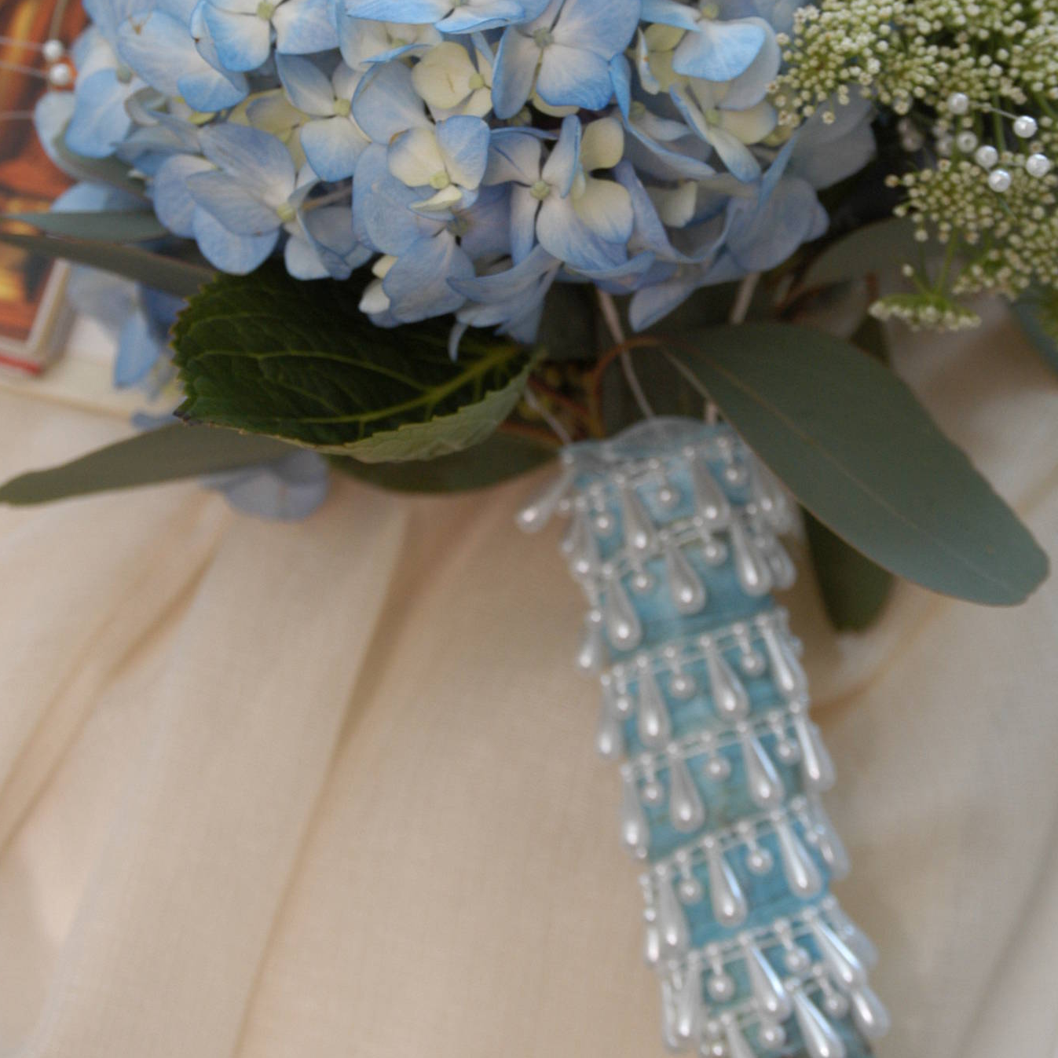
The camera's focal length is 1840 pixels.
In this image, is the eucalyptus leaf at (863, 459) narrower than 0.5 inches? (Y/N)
N
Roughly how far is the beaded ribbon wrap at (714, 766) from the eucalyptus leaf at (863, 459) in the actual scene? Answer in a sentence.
A string stretched from the beaded ribbon wrap at (714, 766) to the eucalyptus leaf at (863, 459) would measure 2.6 inches.
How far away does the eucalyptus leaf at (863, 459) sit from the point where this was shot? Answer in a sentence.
In camera coordinates, the eucalyptus leaf at (863, 459) has a depth of 13.6 inches.
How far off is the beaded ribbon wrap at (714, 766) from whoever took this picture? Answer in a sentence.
Measured from the camera, the beaded ribbon wrap at (714, 766) is 14.0 inches away.
